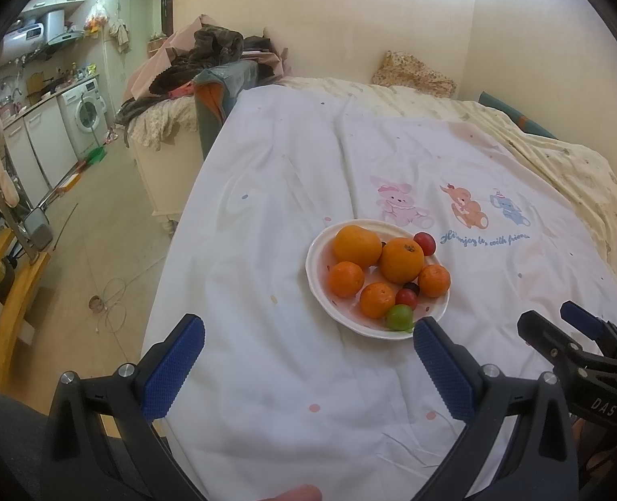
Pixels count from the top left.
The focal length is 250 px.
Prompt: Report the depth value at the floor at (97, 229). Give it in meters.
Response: It's 1.015 m away.

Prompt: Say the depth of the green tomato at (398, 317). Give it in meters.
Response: I'd estimate 0.253 m.

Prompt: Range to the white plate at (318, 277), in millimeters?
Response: The white plate at (318, 277) sits about 306 mm away.

